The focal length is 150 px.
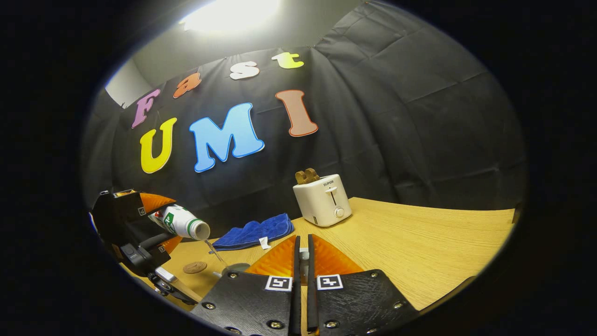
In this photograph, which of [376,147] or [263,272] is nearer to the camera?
[263,272]

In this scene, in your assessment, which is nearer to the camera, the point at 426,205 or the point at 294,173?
the point at 426,205

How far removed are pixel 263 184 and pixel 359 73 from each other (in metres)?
0.855

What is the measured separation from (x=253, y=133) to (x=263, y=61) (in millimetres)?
885

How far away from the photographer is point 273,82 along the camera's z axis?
851 millimetres

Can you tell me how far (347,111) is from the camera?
0.754 metres

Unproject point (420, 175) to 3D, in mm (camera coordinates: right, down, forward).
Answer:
(455, 14, 430)

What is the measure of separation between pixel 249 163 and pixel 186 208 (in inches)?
17.55

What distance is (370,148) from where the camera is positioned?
2.151ft

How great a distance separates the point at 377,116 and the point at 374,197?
433mm

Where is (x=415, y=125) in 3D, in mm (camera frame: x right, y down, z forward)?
(437, -200, 415)

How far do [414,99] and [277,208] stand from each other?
31.83 inches

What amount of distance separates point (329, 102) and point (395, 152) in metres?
0.544

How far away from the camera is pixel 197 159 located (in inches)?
25.46

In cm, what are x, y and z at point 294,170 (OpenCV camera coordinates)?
(-2.9, -0.7, 73.3)

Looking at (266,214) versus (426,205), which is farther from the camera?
(266,214)

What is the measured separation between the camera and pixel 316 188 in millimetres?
430

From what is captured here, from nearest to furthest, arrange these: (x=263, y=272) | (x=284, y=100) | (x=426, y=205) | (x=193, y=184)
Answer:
(x=263, y=272), (x=426, y=205), (x=193, y=184), (x=284, y=100)

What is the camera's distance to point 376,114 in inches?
23.05

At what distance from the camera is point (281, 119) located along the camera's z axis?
2.529ft

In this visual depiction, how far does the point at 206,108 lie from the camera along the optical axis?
28.46 inches

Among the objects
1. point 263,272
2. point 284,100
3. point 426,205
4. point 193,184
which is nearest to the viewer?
point 263,272

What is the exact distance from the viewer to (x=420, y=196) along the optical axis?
434 mm
